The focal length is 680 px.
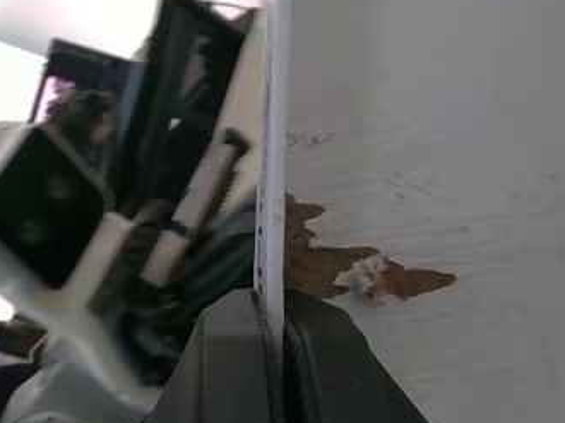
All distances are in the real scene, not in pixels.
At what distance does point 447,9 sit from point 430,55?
0.036 ft

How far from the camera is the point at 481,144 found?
132 millimetres

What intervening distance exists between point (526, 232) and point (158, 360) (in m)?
0.11

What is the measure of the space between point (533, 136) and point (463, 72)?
1.8cm

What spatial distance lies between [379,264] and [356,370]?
0.05 metres

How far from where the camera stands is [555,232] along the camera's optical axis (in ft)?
0.43

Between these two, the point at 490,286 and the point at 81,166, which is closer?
the point at 490,286

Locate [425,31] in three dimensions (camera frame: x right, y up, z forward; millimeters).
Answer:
(27, 34, 136)

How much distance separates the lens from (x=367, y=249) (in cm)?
12.2

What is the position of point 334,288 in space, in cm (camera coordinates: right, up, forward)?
(0.9, -1.3, 11.9)

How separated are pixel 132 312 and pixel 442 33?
0.11 m

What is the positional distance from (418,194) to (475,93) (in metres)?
0.02

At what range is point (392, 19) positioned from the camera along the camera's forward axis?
0.14 metres

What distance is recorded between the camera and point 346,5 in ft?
0.44

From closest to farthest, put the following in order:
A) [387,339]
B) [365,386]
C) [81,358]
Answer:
[365,386] → [387,339] → [81,358]

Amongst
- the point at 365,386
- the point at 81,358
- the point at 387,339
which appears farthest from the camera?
the point at 81,358

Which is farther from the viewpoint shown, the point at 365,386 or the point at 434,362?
the point at 434,362

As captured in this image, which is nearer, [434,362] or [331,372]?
[331,372]

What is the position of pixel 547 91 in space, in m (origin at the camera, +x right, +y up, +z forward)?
(0.051, 0.023, 0.139)

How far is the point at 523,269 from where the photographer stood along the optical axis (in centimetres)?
12.8

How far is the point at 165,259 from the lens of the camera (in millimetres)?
192

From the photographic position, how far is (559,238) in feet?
0.43

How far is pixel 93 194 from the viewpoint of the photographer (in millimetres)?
201
